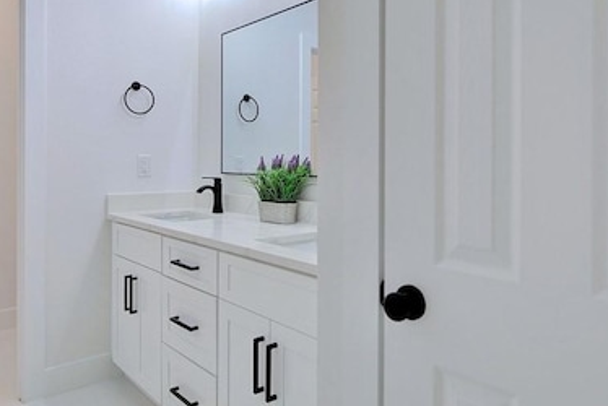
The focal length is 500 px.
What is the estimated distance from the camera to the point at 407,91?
872mm

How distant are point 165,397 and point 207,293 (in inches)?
22.8

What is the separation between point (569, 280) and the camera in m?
0.72

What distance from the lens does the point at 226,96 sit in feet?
8.40

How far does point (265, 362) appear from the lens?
146 centimetres

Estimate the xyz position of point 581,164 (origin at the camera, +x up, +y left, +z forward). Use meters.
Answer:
(0.05, -0.37, 0.70)

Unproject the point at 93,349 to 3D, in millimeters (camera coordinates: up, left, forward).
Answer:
(-717, 1041, 2496)

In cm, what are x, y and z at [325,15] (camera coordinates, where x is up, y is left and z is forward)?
(38, -4, 99)

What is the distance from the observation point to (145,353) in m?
2.17

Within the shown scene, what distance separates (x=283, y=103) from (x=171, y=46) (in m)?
0.84

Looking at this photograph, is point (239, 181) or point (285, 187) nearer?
point (285, 187)

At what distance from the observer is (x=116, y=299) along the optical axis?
244 centimetres

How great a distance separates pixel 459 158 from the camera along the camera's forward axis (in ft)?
2.70

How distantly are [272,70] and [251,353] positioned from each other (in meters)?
1.30

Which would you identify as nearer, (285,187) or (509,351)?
(509,351)

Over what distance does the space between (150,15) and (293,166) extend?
120 cm

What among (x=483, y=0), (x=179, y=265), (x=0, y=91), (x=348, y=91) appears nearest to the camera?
(x=483, y=0)

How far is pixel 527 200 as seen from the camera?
75 cm

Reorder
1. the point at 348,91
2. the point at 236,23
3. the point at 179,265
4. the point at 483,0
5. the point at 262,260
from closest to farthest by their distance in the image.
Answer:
1. the point at 483,0
2. the point at 348,91
3. the point at 262,260
4. the point at 179,265
5. the point at 236,23

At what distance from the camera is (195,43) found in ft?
8.96

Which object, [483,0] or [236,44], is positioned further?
[236,44]

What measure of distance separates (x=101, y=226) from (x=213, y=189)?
1.92 feet

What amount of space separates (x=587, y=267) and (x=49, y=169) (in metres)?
2.24
